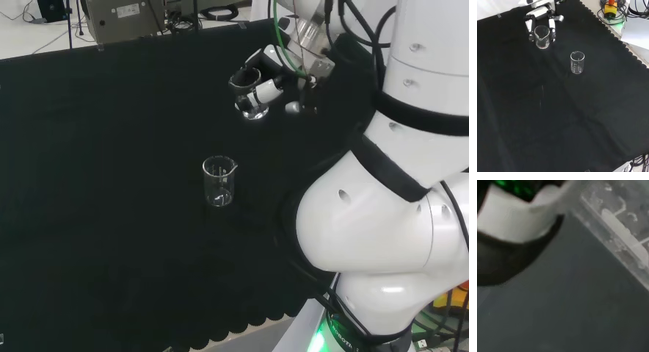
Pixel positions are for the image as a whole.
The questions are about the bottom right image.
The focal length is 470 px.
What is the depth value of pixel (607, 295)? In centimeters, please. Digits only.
42.7
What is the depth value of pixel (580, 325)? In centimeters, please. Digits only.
41.1
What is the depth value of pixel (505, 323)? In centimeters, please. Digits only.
49.1
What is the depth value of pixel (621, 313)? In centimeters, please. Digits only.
39.1
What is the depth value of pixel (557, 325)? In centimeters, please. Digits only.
43.2
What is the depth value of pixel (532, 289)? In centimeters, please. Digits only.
52.4
